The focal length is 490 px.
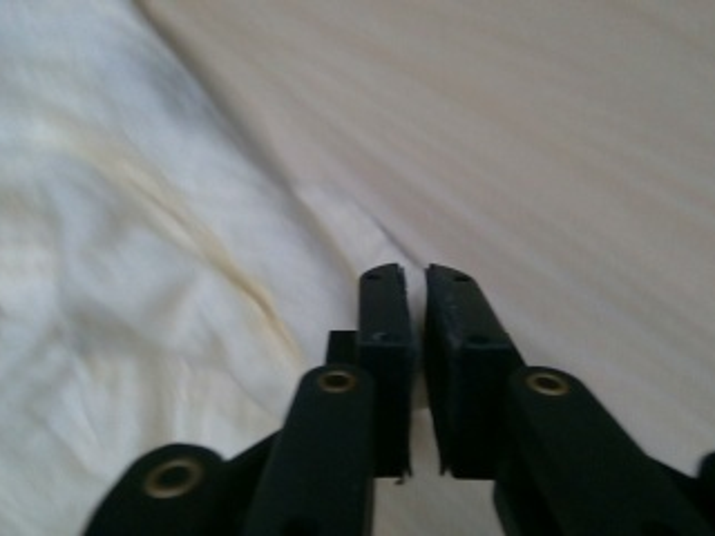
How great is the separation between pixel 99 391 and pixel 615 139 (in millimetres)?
195

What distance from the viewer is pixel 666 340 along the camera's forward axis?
0.15 meters

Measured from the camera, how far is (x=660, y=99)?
0.621 ft

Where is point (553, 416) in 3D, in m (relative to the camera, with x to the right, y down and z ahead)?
(0.025, 0.019, 0.061)

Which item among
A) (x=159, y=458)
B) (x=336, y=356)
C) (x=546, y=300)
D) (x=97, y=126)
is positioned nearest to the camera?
(x=159, y=458)

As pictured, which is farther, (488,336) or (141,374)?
(141,374)

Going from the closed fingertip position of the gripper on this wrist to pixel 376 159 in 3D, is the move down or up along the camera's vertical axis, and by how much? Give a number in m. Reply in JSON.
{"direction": "up", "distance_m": 0.047}

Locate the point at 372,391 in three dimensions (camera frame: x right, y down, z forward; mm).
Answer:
(2, 17, 67)

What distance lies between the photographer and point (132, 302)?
0.14m

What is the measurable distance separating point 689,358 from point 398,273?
0.11 metres

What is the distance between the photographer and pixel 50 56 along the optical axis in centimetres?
19.5

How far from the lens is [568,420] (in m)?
0.06

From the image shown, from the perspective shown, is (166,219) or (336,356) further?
(166,219)

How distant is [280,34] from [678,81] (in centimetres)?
16.5

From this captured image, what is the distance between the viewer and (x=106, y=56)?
0.19 m

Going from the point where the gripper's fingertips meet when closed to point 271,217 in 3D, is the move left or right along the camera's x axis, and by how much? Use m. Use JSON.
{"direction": "left", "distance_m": 0.039}

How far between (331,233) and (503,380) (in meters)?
0.10

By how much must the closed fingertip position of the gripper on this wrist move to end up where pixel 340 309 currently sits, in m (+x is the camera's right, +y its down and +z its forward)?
(-0.015, 0.005, 0.023)

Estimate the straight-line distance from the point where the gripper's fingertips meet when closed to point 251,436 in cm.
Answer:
4.9

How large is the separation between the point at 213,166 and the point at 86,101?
0.06m

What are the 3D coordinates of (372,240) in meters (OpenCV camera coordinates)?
(0.005, -0.009, 0.165)

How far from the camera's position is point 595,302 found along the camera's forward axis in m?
0.15

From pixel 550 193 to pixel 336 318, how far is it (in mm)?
94

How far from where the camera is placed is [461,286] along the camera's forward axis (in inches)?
3.66

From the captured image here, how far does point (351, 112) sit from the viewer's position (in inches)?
7.46

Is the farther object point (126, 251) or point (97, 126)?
point (97, 126)

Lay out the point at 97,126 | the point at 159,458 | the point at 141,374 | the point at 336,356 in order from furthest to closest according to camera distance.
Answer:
the point at 97,126, the point at 141,374, the point at 336,356, the point at 159,458
